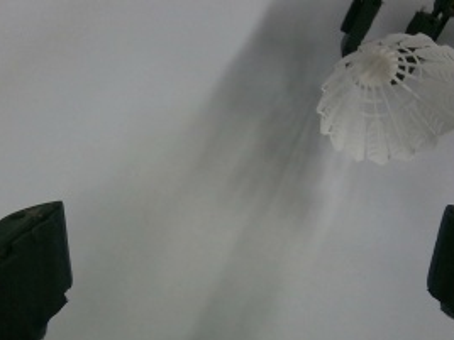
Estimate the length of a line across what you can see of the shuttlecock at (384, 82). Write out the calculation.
True size ≈ 6.5 cm
Edges: (365, 43), (418, 149)
Size in pixels = √((418 − 365)² + (149 − 43)²) = 119 px
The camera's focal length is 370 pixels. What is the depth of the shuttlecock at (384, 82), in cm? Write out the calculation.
Depth = focal length × true size ÷ size in pixels = 370 × 6.5 ÷ 119 = 20.2 cm
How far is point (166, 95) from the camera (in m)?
0.283
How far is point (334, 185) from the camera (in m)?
0.258
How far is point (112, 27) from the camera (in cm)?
31.4
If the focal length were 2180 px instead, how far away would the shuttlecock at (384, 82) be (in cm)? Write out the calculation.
Depth = focal length × true size ÷ size in pixels = 2180 × 6.5 ÷ 119 = 119.1 cm
